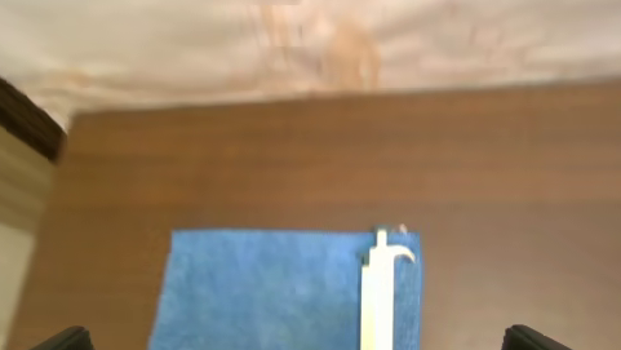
the pipette located at (377, 311) → the cloth located at (257, 326) length: 13.1 cm
sensor-to-pipette located at (377, 311) distance: 41.8 cm
the cloth located at (257, 326) distance from viewpoint: 44.5 cm
the surface at (53, 0) distance from the surface at (335, 72): 32.0 cm
